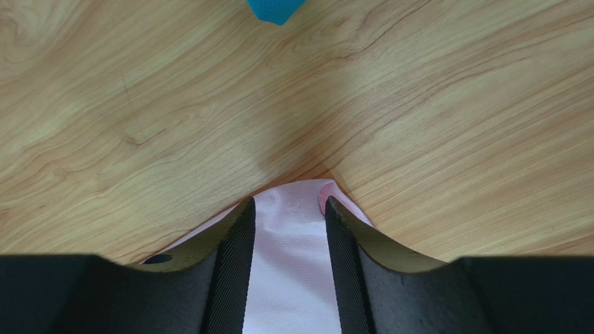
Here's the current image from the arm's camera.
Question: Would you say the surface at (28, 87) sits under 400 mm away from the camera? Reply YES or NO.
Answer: YES

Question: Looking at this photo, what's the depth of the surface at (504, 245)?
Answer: I'd say 177 mm.

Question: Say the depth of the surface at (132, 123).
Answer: Roughly 160 mm from the viewpoint.

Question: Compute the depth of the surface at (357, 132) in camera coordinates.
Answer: Estimated at 155 mm.

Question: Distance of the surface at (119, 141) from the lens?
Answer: It's roughly 165 mm from the lens.

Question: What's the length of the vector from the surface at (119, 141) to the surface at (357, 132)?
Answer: Best guess: 131 mm.

